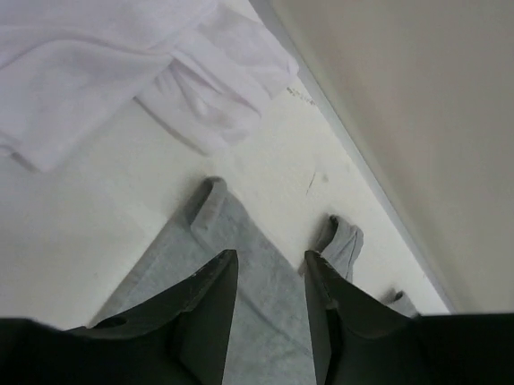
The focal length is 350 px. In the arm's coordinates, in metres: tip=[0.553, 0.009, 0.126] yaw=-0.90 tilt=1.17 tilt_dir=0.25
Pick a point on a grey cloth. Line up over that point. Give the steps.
Grey cloth: at (269, 382)
Going straight down, the gripper lands at: (163, 259)
Offset right in the picture ≈ 0.091 m
Offset up in the picture ≈ -0.098 m
Picture right, in the arm's axes = (cos(yaw), sin(yaw)) = (cos(-0.90), sin(-0.90)) = (0.622, -0.783)
Picture up, in the arm's axes = (-sin(yaw), cos(yaw)) = (0.783, 0.622)
Move = offset right × picture right + offset up × picture up = 0.091 × (0.622, -0.783) + (-0.098) × (0.783, 0.622) = (-0.020, -0.132) m
Goal = tip + move = (0.553, 0.009) + (-0.020, -0.132) = (0.533, -0.123) m
Length of the move = √((-0.020)² + (-0.132)²) = 0.134 m
Lined up before moving (within 0.02 m)? 0.134 ≥ 0.02, so no
